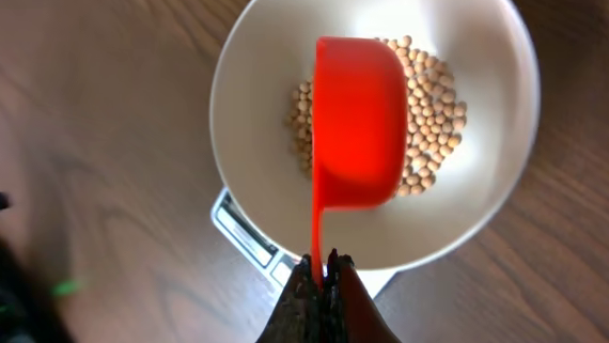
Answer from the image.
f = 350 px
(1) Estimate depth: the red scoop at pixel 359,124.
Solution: The red scoop at pixel 359,124 sits about 89 mm away.
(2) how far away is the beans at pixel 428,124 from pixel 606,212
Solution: Around 125 mm.
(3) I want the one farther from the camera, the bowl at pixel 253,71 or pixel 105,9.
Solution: Pixel 105,9, it's more distant.
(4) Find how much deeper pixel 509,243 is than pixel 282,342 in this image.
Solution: Roughly 172 mm farther from the camera.
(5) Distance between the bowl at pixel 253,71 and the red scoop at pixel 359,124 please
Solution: I'd say 142 mm.
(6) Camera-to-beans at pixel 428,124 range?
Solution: About 211 mm from the camera.
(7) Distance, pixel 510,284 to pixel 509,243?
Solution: Around 29 mm, point to point.
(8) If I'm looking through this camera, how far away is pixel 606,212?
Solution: Estimated at 211 mm.
